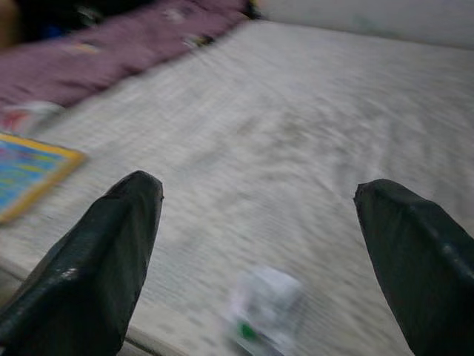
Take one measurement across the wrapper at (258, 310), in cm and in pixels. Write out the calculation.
Actual span ≈ 6.3 cm
Opposite edges: (227, 304), (292, 317)
Apparent span = √((292 - 227)² + (317 - 304)²) = 66 px
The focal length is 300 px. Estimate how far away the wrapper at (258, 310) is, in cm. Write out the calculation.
Depth = focal length · actual span / apparent span = 300 · 6.3 / 66 = 28.6 cm
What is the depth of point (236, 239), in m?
0.359
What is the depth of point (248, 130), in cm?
56.5
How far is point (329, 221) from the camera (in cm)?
38.9
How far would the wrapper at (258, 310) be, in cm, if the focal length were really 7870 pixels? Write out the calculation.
Depth = focal length · actual span / apparent span = 7870 · 6.3 / 66 = 751.2 cm
